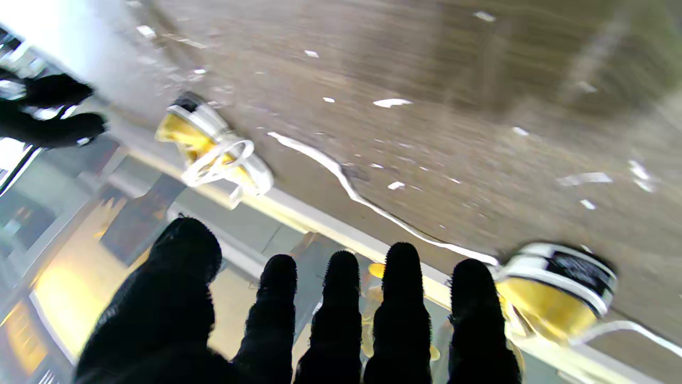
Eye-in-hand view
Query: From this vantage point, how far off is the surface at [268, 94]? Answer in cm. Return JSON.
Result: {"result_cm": 26.5}
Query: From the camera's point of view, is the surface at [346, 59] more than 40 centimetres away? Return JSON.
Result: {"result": false}
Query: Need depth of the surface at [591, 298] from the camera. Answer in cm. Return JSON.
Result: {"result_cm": 19.1}
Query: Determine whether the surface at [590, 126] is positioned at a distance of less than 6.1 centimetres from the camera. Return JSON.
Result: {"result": false}
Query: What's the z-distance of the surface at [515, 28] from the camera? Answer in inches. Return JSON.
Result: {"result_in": 4.1}
